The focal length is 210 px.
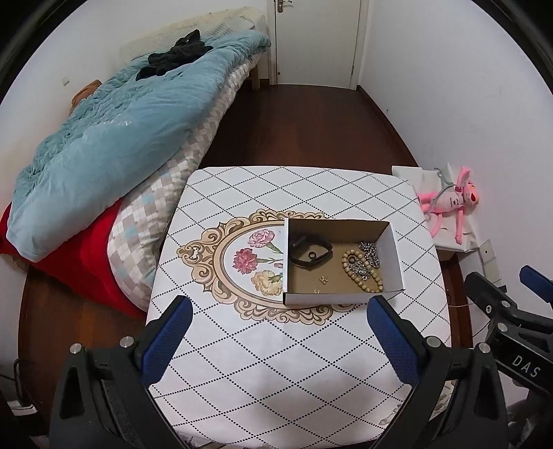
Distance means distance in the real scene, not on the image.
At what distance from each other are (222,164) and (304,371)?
1138 mm

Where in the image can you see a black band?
(310,250)

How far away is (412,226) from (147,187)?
0.616 metres

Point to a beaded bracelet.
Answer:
[361, 273]

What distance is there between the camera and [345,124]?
139.9 cm

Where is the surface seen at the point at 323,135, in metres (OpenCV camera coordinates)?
(0.304, -0.677, 1.308)

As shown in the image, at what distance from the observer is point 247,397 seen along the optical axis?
0.813ft

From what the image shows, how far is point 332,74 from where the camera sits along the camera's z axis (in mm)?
1681

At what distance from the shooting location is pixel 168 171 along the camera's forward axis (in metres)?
0.476

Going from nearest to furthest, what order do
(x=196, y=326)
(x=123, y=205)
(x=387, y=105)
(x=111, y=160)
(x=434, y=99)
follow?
(x=196, y=326) → (x=111, y=160) → (x=123, y=205) → (x=434, y=99) → (x=387, y=105)

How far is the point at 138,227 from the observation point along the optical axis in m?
0.385

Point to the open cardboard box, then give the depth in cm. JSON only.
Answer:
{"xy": [340, 264], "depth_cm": 35.8}

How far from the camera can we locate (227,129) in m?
1.353

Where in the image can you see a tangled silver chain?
(369, 251)

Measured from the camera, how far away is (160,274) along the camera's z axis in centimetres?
35.0

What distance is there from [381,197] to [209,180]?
39.9cm

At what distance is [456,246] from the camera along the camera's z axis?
0.634 meters

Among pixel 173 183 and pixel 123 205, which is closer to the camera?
pixel 123 205

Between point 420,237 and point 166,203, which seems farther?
point 166,203

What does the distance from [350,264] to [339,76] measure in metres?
2.231

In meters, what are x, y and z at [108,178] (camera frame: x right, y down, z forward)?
(-0.357, -0.119, 0.327)
